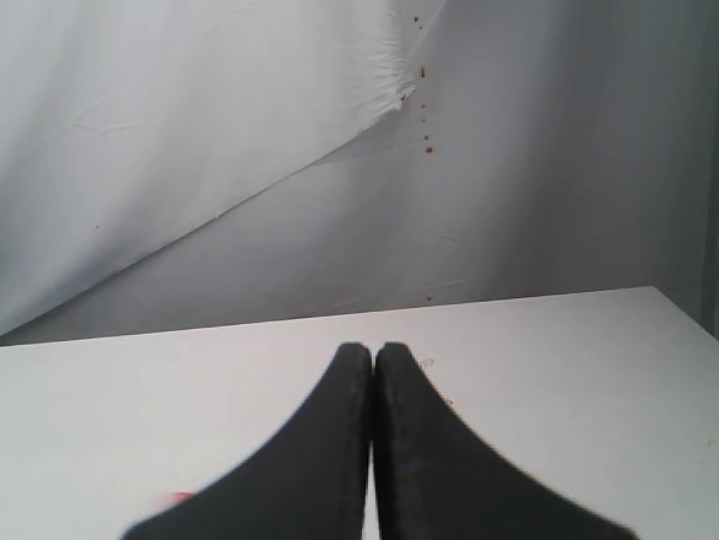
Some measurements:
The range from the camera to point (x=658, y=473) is 0.424 m.
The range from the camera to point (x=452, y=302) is 0.854 m.
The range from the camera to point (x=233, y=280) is 0.821 m.
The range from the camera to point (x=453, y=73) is 0.717 m.
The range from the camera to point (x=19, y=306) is 0.809 m.
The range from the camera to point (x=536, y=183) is 0.782 m.
